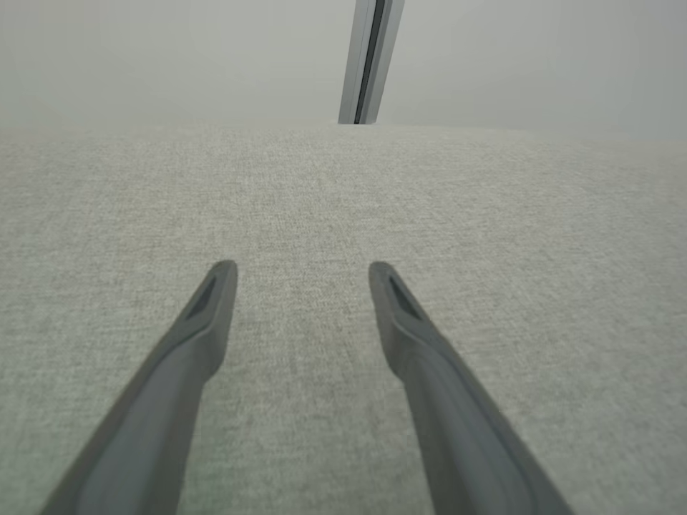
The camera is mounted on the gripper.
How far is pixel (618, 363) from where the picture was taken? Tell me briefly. Maybe 12.9 centimetres.
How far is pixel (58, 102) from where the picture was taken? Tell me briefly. Maybe 43.7 centimetres.
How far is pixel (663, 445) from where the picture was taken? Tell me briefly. Maybe 10.9 centimetres.
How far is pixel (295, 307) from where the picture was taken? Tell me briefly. Maybe 12.6 centimetres.
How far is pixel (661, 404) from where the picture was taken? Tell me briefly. Maybe 11.9 centimetres.
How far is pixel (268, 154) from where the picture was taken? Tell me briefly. Maybe 21.5 centimetres.
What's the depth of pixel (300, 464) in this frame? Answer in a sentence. Pixel (300, 464) sits about 9.0 centimetres away.
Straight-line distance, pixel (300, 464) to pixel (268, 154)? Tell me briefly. Close to 17.6 centimetres.
